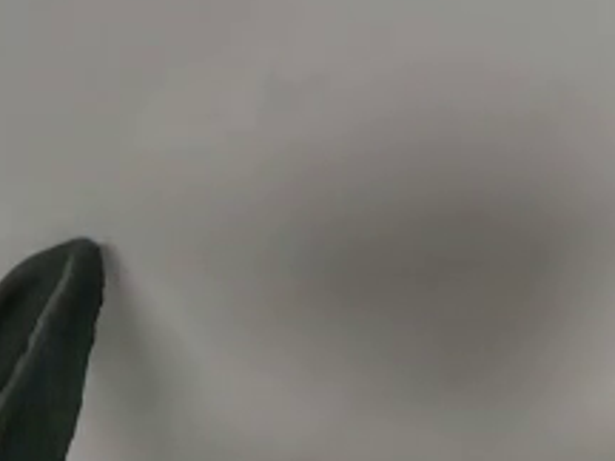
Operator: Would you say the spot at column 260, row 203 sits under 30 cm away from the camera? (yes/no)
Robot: Yes.
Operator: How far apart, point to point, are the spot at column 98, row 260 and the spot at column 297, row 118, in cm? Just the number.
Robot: 4.5
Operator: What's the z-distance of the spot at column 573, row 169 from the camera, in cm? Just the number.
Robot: 17.7
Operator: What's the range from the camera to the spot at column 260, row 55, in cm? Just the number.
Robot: 15.7
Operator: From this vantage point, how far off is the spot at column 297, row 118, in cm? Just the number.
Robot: 16.6
